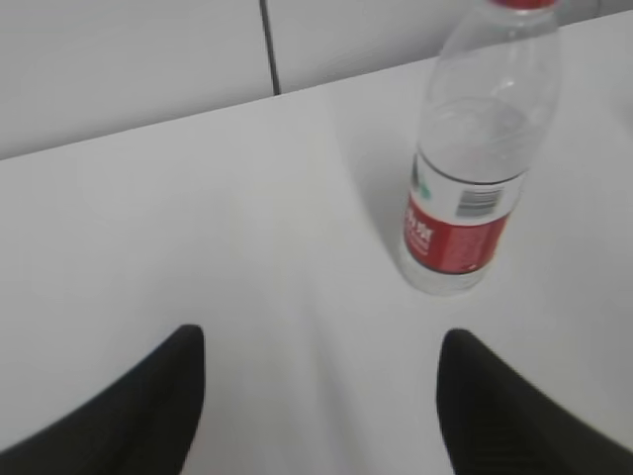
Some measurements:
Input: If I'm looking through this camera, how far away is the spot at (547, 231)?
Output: 37.0 cm.
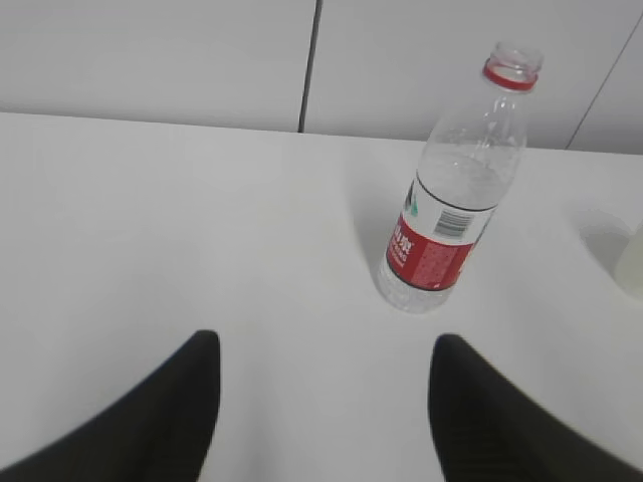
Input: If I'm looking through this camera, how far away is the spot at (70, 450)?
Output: 7.1 cm.
